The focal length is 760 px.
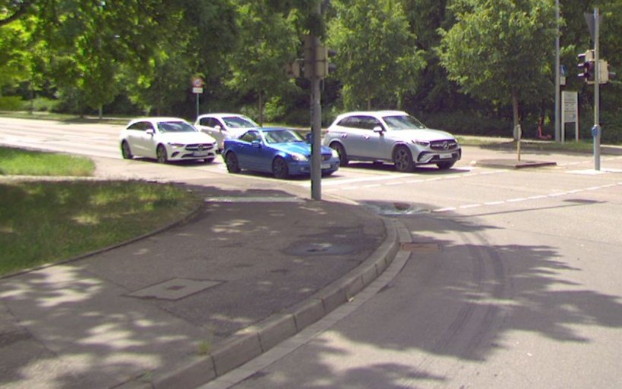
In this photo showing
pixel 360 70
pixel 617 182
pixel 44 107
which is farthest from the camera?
pixel 44 107

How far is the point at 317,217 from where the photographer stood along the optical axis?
425 inches

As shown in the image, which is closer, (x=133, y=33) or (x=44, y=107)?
(x=133, y=33)

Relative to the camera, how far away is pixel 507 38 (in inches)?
1100

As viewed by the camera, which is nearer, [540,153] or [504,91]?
[540,153]

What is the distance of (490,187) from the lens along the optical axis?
16217 mm

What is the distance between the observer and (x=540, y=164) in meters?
21.3

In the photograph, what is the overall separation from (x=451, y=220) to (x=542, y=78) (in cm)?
2027

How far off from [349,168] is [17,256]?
14.7m

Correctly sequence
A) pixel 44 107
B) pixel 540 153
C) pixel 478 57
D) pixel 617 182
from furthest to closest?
1. pixel 44 107
2. pixel 478 57
3. pixel 540 153
4. pixel 617 182

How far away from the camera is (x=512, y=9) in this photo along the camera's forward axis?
91.3ft

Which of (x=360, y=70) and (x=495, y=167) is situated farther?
(x=360, y=70)

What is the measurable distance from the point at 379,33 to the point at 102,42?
19.3m

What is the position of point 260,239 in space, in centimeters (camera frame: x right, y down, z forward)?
(-55, 48, 892)

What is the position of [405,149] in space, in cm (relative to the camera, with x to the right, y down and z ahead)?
(264, -119, 2077)

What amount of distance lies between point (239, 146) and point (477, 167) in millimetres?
6709

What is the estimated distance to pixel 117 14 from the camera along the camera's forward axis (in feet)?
58.9

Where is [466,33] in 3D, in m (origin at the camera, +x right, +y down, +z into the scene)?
(5.96, -5.95, 28.27)

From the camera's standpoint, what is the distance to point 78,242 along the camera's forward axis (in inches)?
326

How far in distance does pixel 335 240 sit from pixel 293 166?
435 inches

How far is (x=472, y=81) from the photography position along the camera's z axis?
103 feet

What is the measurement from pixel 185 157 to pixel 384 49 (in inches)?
516

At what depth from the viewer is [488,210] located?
495 inches
